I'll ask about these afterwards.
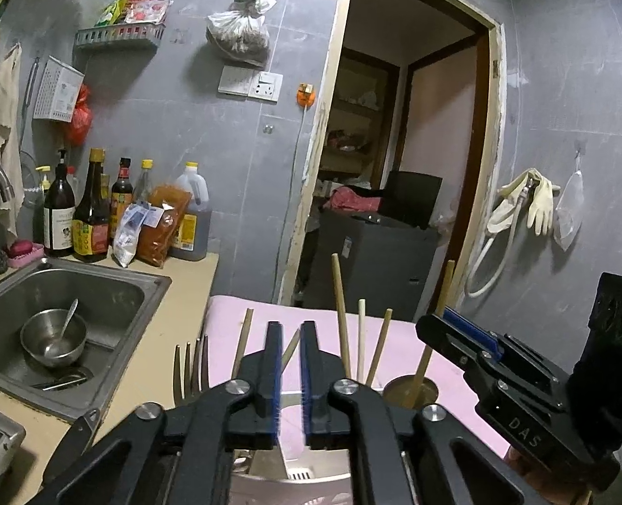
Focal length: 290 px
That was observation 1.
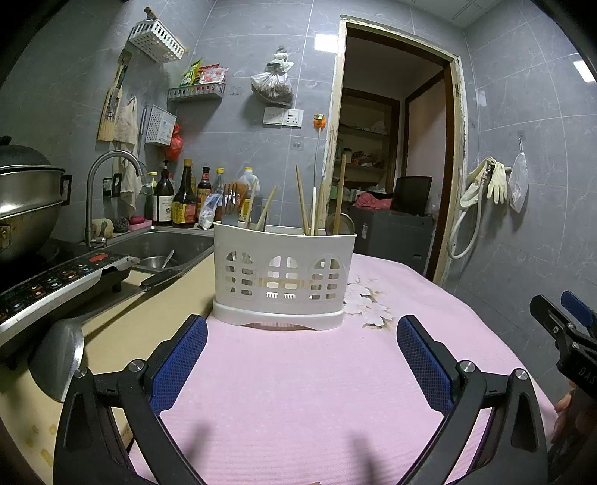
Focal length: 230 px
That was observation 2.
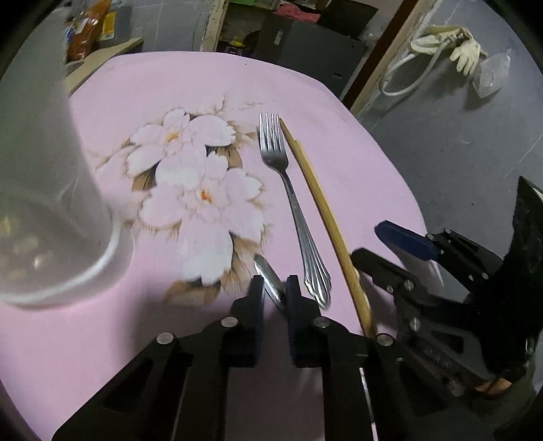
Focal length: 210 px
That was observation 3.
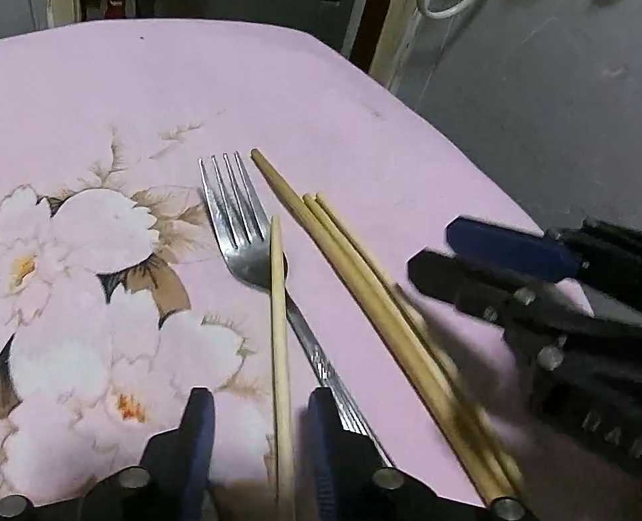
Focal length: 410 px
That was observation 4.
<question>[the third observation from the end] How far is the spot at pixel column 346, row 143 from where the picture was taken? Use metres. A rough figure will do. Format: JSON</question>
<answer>{"result_m": 2.15}</answer>
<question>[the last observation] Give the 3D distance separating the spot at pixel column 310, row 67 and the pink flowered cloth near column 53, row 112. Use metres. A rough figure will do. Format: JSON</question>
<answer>{"result_m": 0.20}</answer>
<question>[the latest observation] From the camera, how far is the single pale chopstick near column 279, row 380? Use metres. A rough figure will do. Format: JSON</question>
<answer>{"result_m": 0.14}</answer>
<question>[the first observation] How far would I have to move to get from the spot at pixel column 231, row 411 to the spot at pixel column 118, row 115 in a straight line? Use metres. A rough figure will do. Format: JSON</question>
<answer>{"result_m": 0.89}</answer>
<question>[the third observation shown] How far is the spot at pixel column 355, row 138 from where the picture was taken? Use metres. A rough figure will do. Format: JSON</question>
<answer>{"result_m": 0.27}</answer>
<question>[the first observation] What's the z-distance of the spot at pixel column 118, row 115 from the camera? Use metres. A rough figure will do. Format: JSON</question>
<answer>{"result_m": 0.63}</answer>
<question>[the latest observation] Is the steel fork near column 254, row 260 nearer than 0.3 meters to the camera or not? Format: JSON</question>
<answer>{"result": true}</answer>
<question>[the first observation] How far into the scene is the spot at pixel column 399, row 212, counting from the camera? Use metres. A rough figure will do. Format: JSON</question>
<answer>{"result_m": 1.66}</answer>
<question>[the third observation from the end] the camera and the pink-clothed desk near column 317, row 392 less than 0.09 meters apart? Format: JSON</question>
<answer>{"result": false}</answer>
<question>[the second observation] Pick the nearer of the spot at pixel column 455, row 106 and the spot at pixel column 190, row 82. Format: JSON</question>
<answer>{"result": "spot at pixel column 190, row 82"}</answer>
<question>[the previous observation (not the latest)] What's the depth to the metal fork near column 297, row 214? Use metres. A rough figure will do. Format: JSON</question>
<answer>{"result_m": 0.17}</answer>
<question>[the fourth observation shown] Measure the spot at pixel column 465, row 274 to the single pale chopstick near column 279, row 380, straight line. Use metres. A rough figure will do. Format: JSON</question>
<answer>{"result_m": 0.08}</answer>
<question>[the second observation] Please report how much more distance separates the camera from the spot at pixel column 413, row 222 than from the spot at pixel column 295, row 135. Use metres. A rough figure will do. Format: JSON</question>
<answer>{"result_m": 0.48}</answer>
